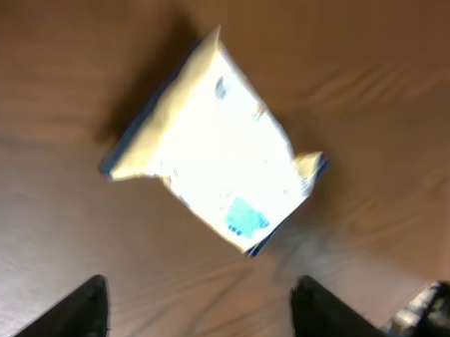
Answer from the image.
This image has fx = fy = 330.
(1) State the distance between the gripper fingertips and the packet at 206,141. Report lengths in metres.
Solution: 0.165
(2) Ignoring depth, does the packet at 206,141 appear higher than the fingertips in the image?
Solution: yes
